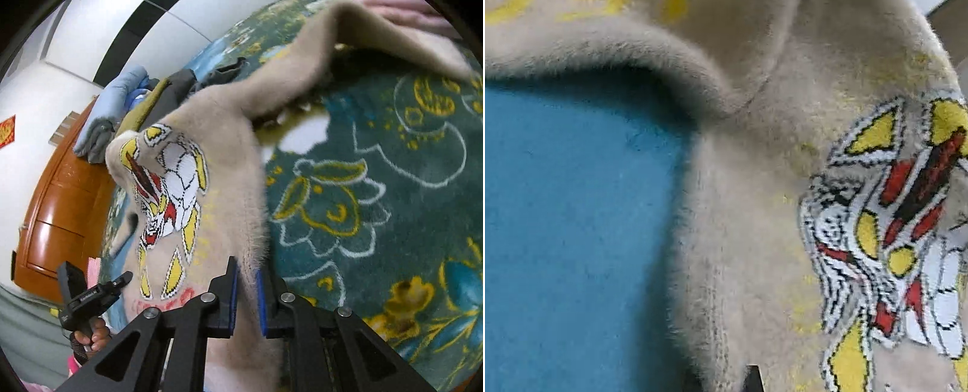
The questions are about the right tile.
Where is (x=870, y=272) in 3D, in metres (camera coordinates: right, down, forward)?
(0.086, 0.042, 0.203)

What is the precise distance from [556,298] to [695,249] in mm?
60

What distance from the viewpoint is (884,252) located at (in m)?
0.217

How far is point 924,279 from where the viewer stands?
0.231 m

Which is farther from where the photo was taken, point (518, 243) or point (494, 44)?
point (494, 44)

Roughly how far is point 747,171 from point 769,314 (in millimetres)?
79

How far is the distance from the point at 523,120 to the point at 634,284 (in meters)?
0.097

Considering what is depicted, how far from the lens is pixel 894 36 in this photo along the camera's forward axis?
18.7cm

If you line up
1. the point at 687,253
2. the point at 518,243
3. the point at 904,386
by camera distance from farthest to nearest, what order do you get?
1. the point at 904,386
2. the point at 687,253
3. the point at 518,243

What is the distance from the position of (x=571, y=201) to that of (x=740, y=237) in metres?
0.076

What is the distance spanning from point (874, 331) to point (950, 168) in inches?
4.86

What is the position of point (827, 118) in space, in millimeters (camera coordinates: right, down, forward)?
(56, -45, 200)

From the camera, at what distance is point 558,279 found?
4.72 inches

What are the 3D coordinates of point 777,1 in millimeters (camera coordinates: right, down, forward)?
(29, -113, 189)

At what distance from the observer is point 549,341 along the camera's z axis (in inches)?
4.15

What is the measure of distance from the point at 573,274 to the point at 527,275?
18mm

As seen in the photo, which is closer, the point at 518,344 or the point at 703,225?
the point at 518,344

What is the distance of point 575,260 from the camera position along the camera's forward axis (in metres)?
0.128

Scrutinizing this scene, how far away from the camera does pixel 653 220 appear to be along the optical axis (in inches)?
6.15

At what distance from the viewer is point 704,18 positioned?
0.686 feet

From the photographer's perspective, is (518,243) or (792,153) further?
(792,153)

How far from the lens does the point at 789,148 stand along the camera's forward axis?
0.199 metres

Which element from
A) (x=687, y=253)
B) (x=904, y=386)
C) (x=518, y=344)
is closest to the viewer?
(x=518, y=344)
